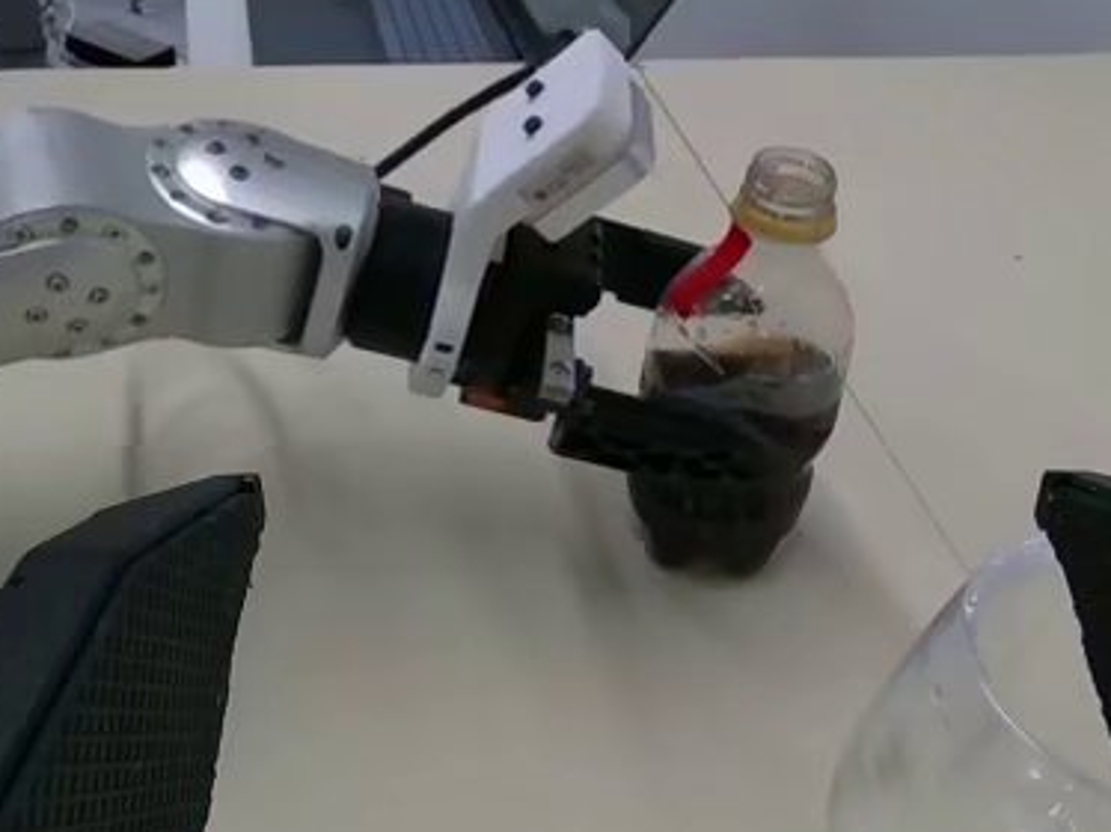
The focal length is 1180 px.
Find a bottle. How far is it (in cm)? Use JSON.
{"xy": [750, 340], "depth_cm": 35.7}
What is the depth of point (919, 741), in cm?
19.2
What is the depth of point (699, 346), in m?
0.362
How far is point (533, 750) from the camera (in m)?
0.359
